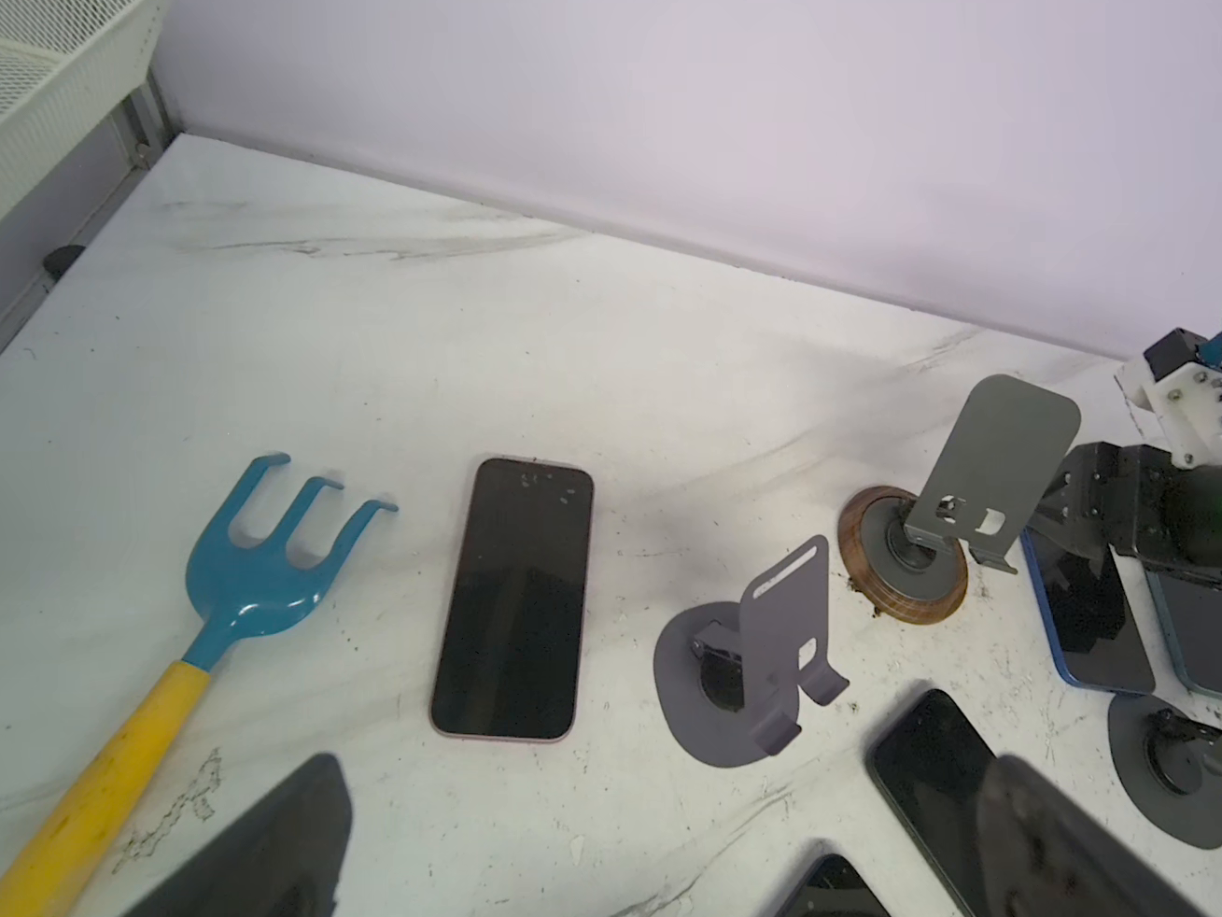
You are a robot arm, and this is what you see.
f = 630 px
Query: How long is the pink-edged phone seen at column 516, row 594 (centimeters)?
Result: Looks like 14.5 cm.
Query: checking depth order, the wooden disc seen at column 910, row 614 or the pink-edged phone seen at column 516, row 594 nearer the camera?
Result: That's the pink-edged phone.
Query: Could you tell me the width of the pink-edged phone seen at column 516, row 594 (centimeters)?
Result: I'd put it at 7.1 cm.
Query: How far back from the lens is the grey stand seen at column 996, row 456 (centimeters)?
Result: About 35.6 cm.
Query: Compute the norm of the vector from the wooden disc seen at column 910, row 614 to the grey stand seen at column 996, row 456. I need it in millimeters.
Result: Roughly 112 mm.
